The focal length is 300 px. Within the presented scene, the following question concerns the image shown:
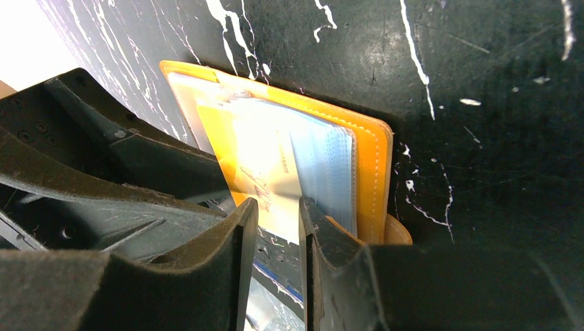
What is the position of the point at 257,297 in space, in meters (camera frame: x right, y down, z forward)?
(-0.056, 0.204, 0.472)

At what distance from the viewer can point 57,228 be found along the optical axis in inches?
5.67

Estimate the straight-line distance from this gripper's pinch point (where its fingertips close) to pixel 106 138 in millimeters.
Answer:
111

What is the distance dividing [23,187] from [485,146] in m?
0.169

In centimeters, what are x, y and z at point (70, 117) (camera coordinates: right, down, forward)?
(-12.8, -2.9, 17.1)

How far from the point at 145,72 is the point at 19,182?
158 mm

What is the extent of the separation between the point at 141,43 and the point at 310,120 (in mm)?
180

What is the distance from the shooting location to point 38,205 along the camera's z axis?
0.456ft

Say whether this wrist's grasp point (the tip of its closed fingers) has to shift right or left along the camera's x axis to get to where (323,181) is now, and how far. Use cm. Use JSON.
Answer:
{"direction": "right", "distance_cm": 2.1}

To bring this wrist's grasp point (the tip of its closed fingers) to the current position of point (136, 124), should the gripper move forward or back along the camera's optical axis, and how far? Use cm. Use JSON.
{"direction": "forward", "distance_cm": 2.8}

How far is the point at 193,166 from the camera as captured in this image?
0.589 ft

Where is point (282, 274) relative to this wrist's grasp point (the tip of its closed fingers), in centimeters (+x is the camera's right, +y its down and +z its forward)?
(-0.3, 8.6, 14.1)

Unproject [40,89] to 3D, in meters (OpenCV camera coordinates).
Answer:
(-0.137, -0.043, 0.160)

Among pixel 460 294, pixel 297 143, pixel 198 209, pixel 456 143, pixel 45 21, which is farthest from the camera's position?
pixel 45 21

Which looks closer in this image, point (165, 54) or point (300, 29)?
point (300, 29)

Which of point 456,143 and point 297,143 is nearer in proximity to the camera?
point 456,143

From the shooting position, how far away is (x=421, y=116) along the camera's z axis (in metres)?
0.083

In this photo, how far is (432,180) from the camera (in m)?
0.092

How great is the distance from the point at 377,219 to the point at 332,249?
40 mm

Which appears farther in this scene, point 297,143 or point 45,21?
point 45,21

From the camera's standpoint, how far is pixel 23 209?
13.4 cm

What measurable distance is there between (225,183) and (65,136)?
0.302ft

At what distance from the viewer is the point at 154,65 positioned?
0.226 meters

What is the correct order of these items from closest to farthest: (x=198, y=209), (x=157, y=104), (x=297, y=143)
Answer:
(x=297, y=143) < (x=198, y=209) < (x=157, y=104)

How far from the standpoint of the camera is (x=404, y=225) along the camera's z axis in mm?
114

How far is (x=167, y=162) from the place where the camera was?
0.179 meters

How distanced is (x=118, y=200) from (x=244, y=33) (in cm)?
9.4
